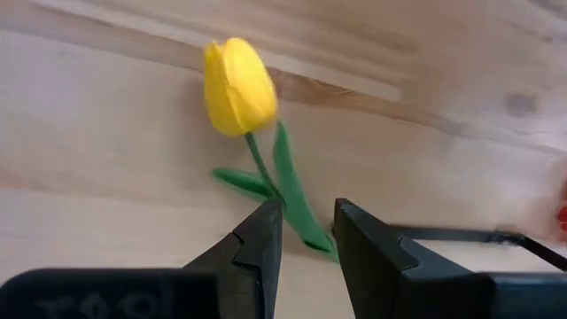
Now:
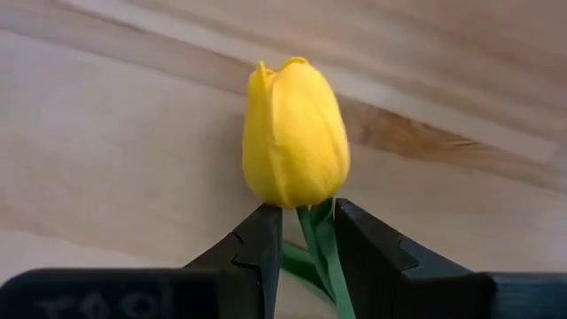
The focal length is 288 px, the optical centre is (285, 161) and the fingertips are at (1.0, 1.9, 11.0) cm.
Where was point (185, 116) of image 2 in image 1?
[153, 86]
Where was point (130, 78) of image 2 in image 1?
[108, 61]
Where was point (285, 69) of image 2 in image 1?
[229, 41]
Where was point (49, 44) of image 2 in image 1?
[39, 38]
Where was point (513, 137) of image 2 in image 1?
[374, 86]
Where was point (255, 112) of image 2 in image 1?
[212, 70]
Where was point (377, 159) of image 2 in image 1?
[289, 107]
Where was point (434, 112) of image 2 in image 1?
[322, 73]
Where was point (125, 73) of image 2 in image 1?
[103, 57]
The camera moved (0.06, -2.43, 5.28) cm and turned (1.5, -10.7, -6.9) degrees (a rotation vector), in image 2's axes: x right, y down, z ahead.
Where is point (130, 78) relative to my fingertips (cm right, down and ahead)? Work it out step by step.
Same point in image 1: (108, 61)
Lens distortion: small
With the camera's turn undone = (108, 61) rotated by (-1.5, 10.7, 6.9) degrees = (187, 62)
Parallax in x = 187 − 130 = 57 px
Pixels from centre = 187 − 285 = -98 px
Depth = (focal length × move right − pixels from centre × move ahead) / parallax = (288 × 0.06 − (-98) × 5.28) / 57 = (17.28 − (-517.44)) / 57 = 534.72 / 57 = 9.4 cm
Right of the camera = (x − centre x) × depth / focal length = (130 − 285) × 9.4 / 288 = -5.1 cm
Down from the camera = (y − centre y) × depth / focal length = (78 − 161) × 9.4 / 288 = -2.7 cm
Offset = (right, down, depth) − fingertips = (-5.1, -2.7, 9.4) − (1.0, 1.9, 11.0) = (-6.1, -4.6, -1.6) cm
Between the fingers? no
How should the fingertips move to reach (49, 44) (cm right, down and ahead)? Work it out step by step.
Same point in image 1: (39, 38)
Lens distortion: small
With the camera's turn undone = (39, 38) rotated by (-1.5, 10.7, 6.9) degrees = (135, 39)
Parallax in x = 135 − 49 = 86 px
Pixels from centre = 135 − 285 = -150 px
Depth = (focal length × move right − pixels from centre × move ahead) / parallax = (288 × 0.06 − (-150) × 5.28) / 86 = (17.28 − (-792)) / 86 = 809.28 / 86 = 9.4 cm
Right of the camera = (x − centre x) × depth / focal length = (49 − 285) × 9.4 / 288 = -7.7 cm
Down from the camera = (y − centre y) × depth / focal length = (44 − 161) × 9.4 / 288 = -3.8 cm
Offset = (right, down, depth) − fingertips = (-7.7, -3.8, 9.4) − (1.0, 1.9, 11.0) = (-8.7, -5.7, -1.6) cm
Between the fingers? no
